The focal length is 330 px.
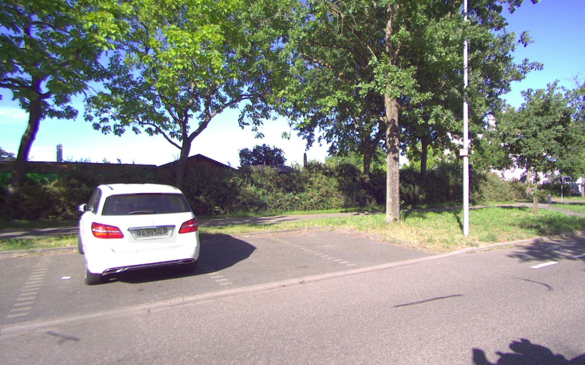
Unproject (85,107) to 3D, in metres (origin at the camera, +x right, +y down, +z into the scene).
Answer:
(-9.76, -3.43, 15.56)

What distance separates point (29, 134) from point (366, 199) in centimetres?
1711

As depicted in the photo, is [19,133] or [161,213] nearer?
[161,213]

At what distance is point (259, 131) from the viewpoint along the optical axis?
1931 centimetres

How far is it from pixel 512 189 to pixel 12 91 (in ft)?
127

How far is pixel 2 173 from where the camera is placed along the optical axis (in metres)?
12.8

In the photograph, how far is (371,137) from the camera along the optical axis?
2411 cm

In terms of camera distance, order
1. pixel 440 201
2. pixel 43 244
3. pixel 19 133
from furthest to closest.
pixel 440 201 > pixel 19 133 > pixel 43 244

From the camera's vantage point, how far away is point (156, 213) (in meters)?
5.32

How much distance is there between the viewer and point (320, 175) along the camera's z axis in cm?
1922

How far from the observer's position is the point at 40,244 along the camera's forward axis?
25.0ft

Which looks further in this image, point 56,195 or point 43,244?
point 56,195

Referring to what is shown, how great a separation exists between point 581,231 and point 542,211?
168 inches

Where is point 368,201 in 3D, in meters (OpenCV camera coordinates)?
(4.66, 1.14, 20.33)

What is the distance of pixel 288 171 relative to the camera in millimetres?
18937

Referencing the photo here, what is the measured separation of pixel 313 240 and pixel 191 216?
4.30m

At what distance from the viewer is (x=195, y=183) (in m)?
15.0

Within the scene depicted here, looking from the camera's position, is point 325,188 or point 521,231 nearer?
point 521,231

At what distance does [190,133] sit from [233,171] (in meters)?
2.68

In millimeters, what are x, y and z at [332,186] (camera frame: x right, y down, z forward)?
(2303, 243, 19139)

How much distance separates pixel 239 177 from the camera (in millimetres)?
15913

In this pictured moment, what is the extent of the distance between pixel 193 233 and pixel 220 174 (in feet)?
32.2

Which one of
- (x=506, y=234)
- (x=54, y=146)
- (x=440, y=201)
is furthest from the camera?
(x=440, y=201)
